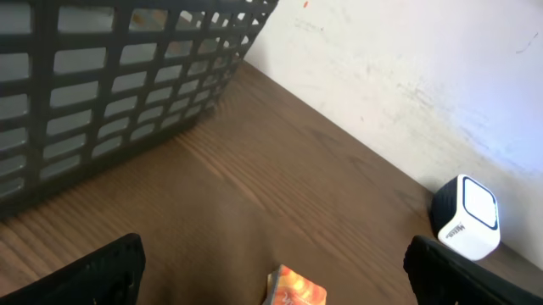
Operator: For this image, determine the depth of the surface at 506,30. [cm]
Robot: About 45 cm.
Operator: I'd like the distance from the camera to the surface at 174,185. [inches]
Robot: Approximately 11 in.
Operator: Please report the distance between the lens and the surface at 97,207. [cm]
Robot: I'd say 23 cm.
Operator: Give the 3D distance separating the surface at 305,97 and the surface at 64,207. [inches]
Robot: 19 in or so.
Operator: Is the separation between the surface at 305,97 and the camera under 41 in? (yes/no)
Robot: Yes.
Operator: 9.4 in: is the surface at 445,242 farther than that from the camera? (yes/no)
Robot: Yes.
